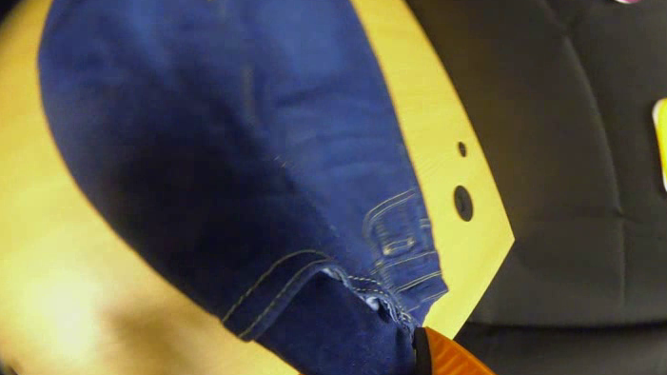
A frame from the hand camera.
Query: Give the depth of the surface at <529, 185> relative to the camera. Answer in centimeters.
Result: ~37.5 centimeters
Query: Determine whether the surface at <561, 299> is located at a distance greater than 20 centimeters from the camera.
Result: yes
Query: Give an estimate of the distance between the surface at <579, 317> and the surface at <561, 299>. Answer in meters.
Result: ~0.070 meters
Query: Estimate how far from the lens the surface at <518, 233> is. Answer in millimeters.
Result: ~425 millimeters
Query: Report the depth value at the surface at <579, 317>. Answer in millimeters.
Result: ~380 millimeters
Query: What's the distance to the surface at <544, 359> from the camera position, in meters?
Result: ~0.399 meters
